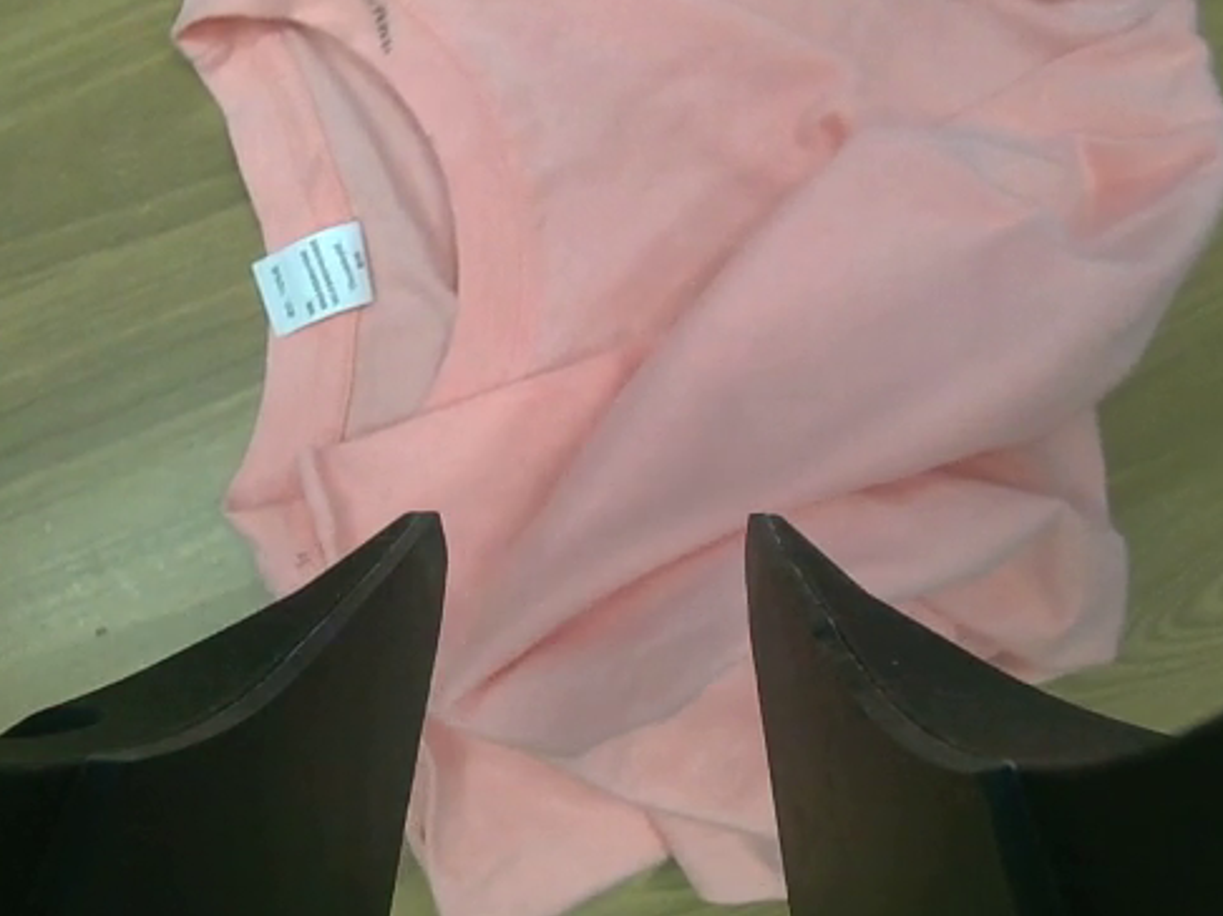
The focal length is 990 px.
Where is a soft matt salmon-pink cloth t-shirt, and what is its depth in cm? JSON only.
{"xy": [602, 18], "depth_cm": 31.9}
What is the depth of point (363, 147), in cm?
30.0
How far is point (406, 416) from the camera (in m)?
0.304
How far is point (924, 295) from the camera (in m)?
0.258
